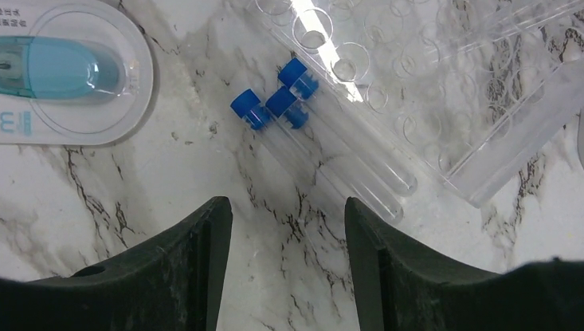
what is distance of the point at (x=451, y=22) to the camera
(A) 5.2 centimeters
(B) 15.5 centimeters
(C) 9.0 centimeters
B
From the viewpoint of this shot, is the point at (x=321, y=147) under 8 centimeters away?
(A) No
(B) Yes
A
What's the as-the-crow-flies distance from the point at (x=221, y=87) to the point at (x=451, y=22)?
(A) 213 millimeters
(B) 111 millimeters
B
